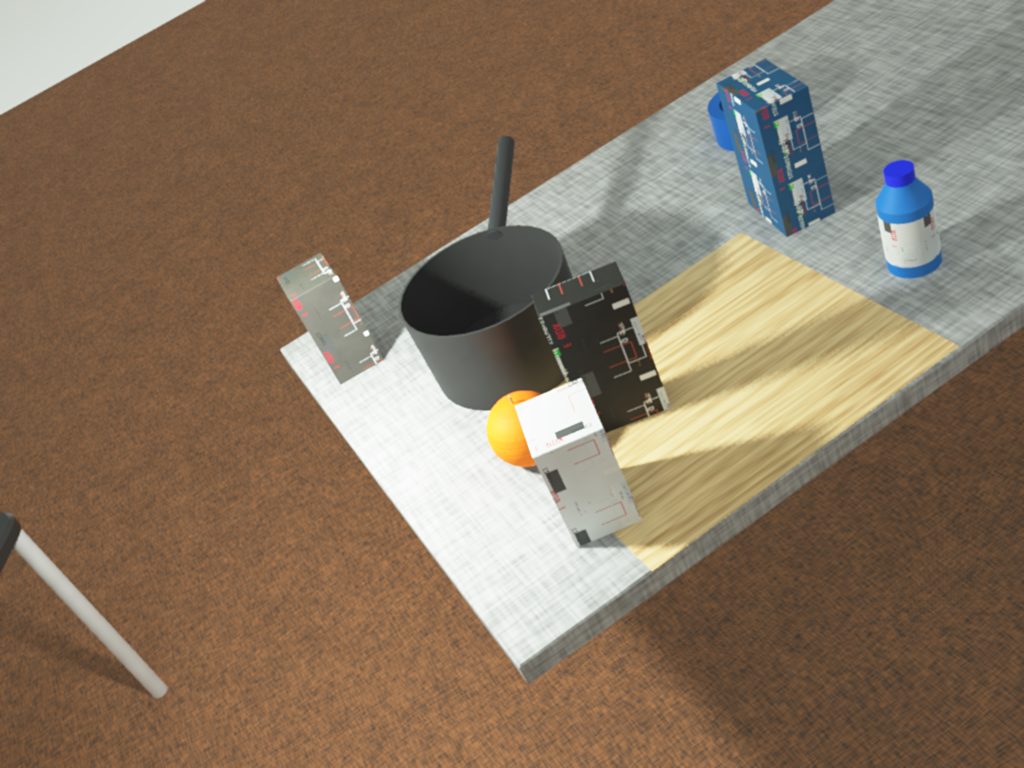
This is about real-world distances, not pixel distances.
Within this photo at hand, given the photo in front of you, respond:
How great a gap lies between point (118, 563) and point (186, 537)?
0.154 metres

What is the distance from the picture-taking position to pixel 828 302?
125.9 centimetres

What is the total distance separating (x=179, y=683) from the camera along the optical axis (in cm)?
205.0

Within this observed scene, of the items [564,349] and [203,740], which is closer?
[564,349]

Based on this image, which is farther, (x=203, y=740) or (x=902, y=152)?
(x=203, y=740)

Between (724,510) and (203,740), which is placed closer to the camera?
(724,510)

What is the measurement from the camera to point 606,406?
120.7 centimetres

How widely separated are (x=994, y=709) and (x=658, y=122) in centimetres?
91.3

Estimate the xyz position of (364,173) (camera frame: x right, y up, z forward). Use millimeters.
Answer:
(-418, 597, 3301)

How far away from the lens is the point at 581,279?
1149 mm

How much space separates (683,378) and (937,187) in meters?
0.388

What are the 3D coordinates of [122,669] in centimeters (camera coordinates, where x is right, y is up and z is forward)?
(-71.3, -52.2, 212.9)

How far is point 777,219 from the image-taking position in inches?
53.99

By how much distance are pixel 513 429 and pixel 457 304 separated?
11.71 inches

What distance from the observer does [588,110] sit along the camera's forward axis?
3.104 m

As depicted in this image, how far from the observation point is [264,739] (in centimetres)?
188.7

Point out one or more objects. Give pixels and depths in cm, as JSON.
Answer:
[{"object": "box", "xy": [602, 345], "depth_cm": 116.0}]

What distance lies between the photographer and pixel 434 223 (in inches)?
115.97
